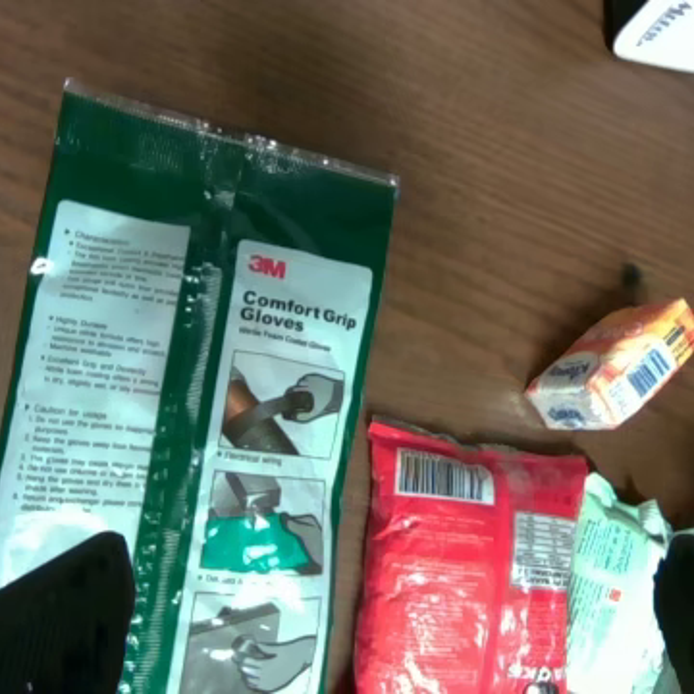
Q: With 19 cm more along my pointing direction, would I still be short of the red snack bag @ <459, 633>? Write 1 for yes and 0 for no.
A: 0
Q: Tell me the end-effector-frame translation to the white barcode scanner. In cm, please. A rough figure will do.
A: 16 cm right, 8 cm up and 31 cm forward in the hand's frame.
Q: Measure the sideways offset of the small orange packet from the jaws. In cm, please. A rough figure will do.
A: Best guess: 11 cm right.
Q: remaining TCP advance to the small orange packet, in cm? A rough figure will do.
A: I'd say 18 cm.
Q: Identify whether the end effector should move up or down in the wrist image to point at the red snack bag @ <459, 633>.
A: Direction: down.
Q: Does the red snack bag @ <459, 633> lie left or right of the jaws?
A: Easy: right.
